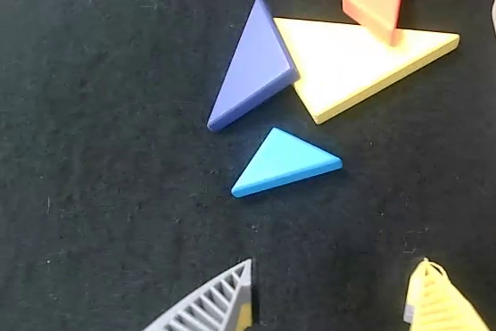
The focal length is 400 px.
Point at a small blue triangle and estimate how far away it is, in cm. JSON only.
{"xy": [285, 162], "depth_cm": 17.0}
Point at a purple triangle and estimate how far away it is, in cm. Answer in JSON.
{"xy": [254, 67], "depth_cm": 18.3}
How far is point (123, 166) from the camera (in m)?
0.202
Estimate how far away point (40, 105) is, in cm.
23.1
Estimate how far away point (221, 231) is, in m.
0.177
